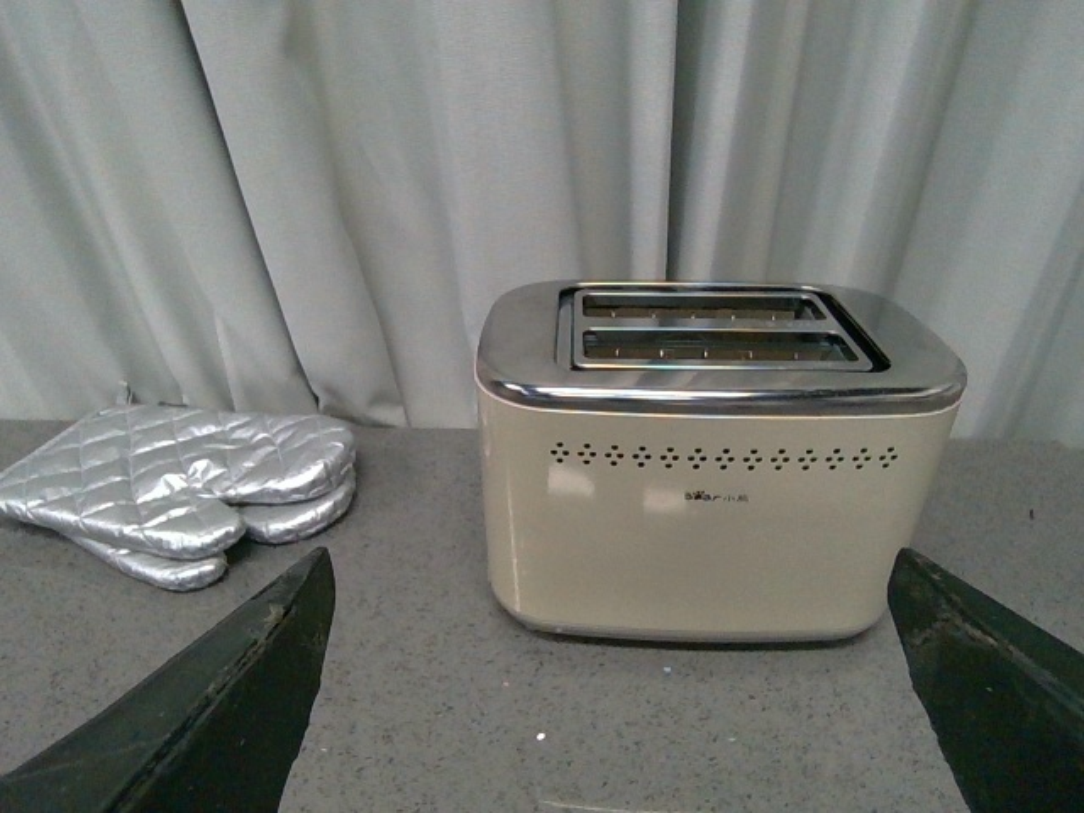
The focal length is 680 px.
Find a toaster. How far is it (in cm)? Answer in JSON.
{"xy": [720, 466], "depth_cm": 32.9}
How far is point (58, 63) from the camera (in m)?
0.470
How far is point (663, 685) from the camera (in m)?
0.386
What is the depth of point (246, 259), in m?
0.537
